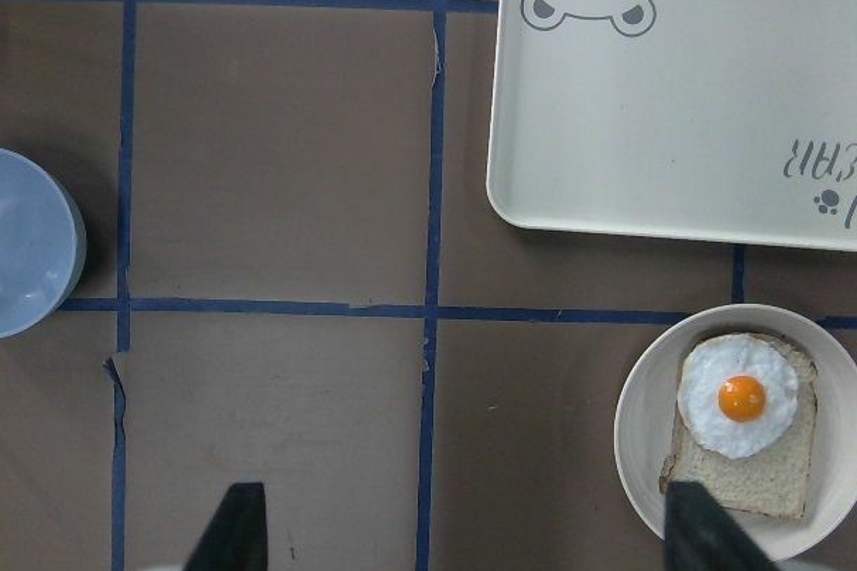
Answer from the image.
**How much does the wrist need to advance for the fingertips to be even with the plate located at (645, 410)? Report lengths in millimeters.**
Along the gripper's pointing direction, the plate located at (645, 410) lies ahead of the fingertips by 337mm.

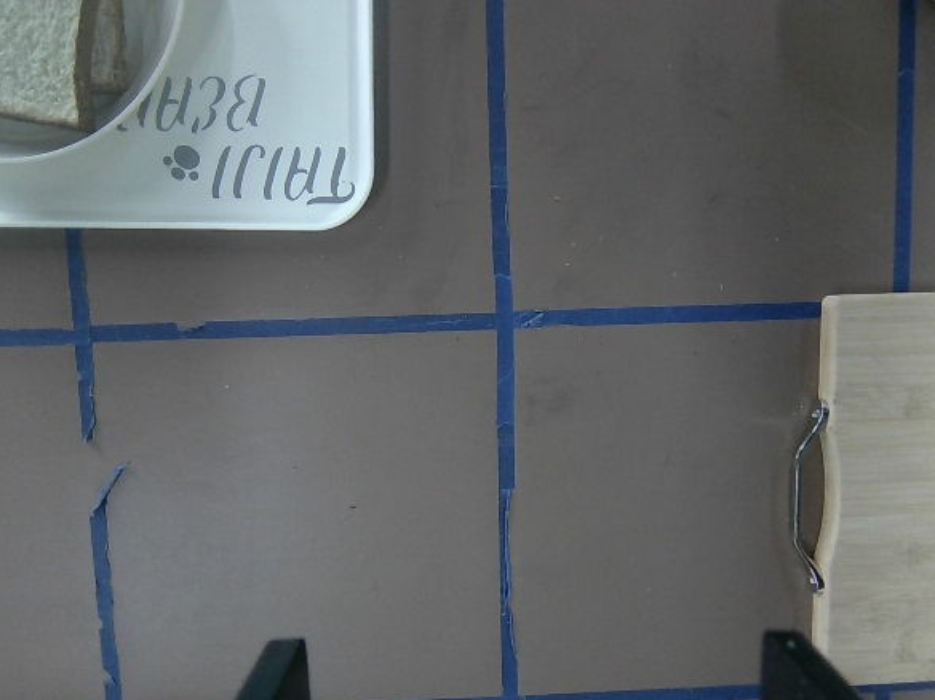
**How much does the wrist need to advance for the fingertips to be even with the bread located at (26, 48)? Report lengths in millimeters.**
Along the gripper's pointing direction, the bread located at (26, 48) lies ahead of the fingertips by 240mm.

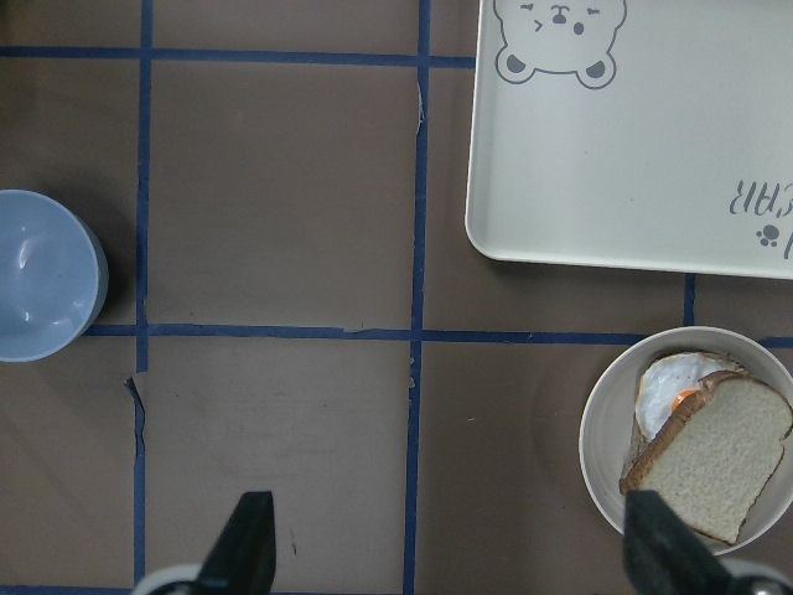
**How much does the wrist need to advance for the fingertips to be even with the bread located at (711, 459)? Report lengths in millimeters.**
Along the gripper's pointing direction, the bread located at (711, 459) lies ahead of the fingertips by 302mm.

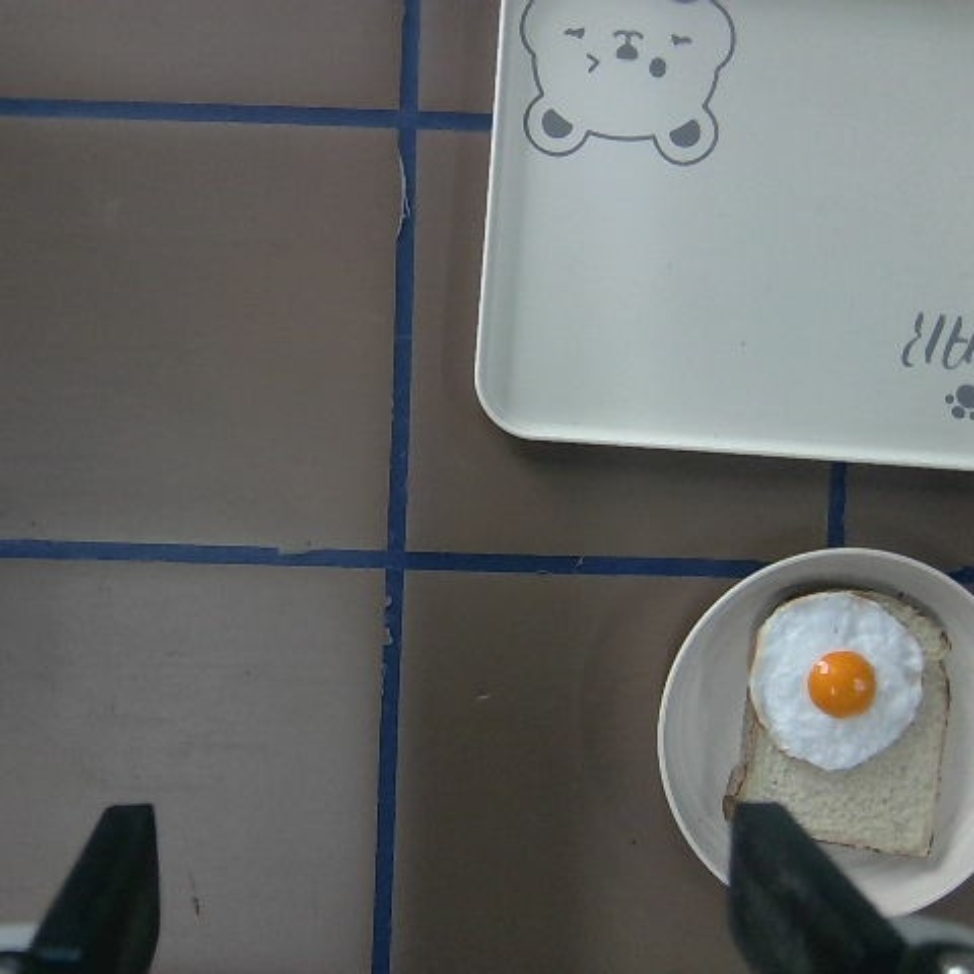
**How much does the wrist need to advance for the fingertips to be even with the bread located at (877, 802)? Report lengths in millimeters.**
Along the gripper's pointing direction, the bread located at (877, 802) lies ahead of the fingertips by 323mm.

